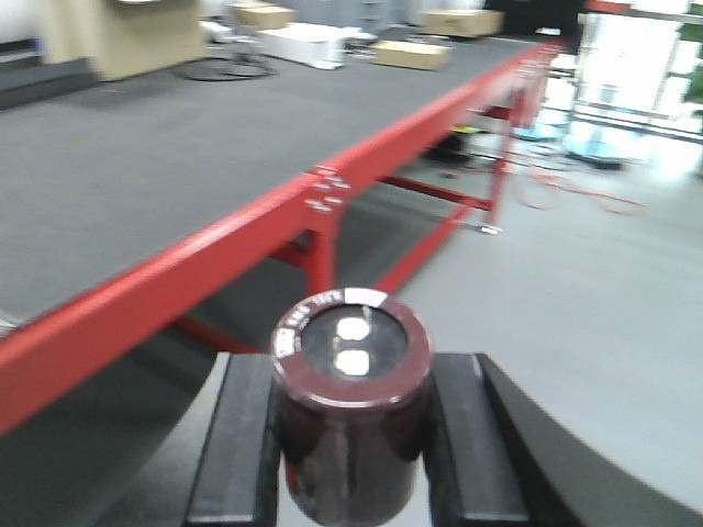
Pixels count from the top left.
### Give a pixel on the cylindrical capacitor, and its distance along the optical axis in mm.
(352, 349), 98 millimetres

### Need depth of pixel (205, 172) from the camera.
Depth: 908 millimetres.

